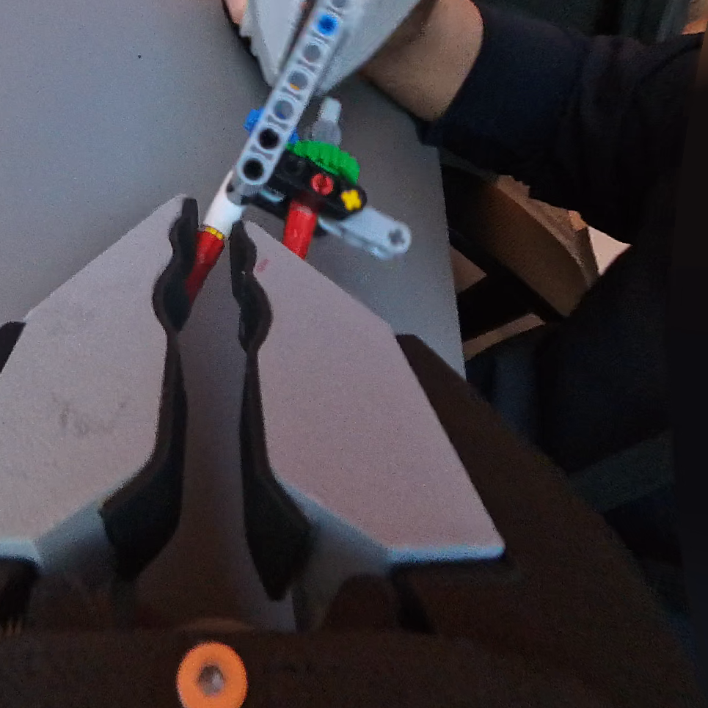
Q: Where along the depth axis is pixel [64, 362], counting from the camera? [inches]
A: approx. 3 inches
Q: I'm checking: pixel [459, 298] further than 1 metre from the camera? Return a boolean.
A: false
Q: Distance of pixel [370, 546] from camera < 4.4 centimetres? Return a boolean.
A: false
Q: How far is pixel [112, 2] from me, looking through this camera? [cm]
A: approx. 20 centimetres
